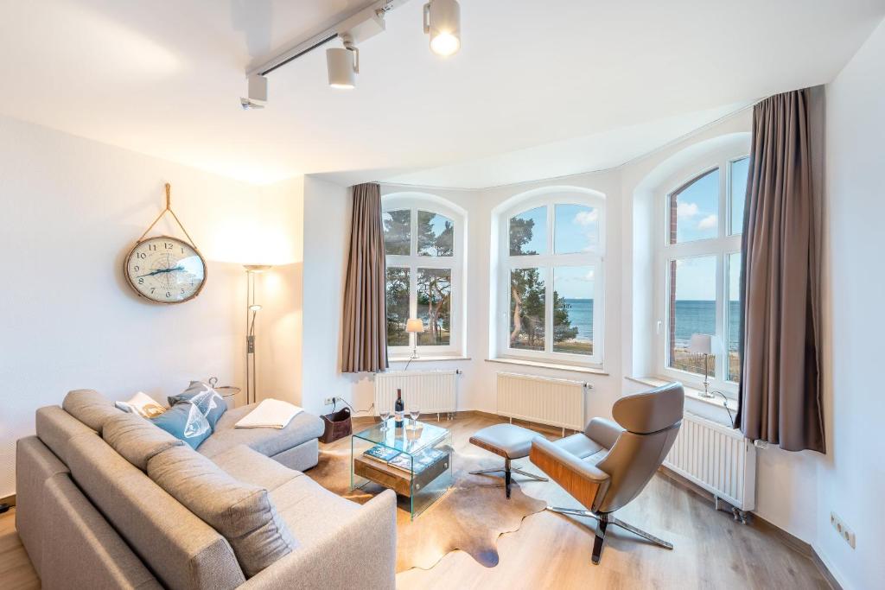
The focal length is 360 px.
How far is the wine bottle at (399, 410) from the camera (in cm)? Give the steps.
Endpoints: (399, 388), (399, 428)
True size ≈ 33.0 cm
Apparent size = 428 − 388 = 40 px
Distance from the camera = focal length × true size / apparent size = 360 × 33.0 / 40 = 297.0 cm
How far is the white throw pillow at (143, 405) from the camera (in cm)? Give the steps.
Endpoints: (115, 401), (160, 415)
True size ≈ 32.8 cm
Apparent size = √((160 − 115)² + (415 − 401)²) = 47 px
Distance from the camera = focal length × true size / apparent size = 360 × 32.8 / 47 = 251.2 cm
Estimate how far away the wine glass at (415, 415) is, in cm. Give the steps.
Endpoints: (413, 403), (416, 428)
True size ≈ 19.9 cm
Apparent size = √((416 − 413)² + (428 − 403)²) = 25 px
Distance from the camera = focal length × true size / apparent size = 360 × 19.9 / 25 = 286.6 cm
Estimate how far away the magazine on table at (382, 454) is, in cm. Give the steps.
Endpoints: (363, 454), (401, 452)
True size ≈ 27.9 cm
Apparent size = √((401 − 363)² + (454 − 452)²) = 38 px
Distance from the camera = focal length × true size / apparent size = 360 × 27.9 / 38 = 264.3 cm
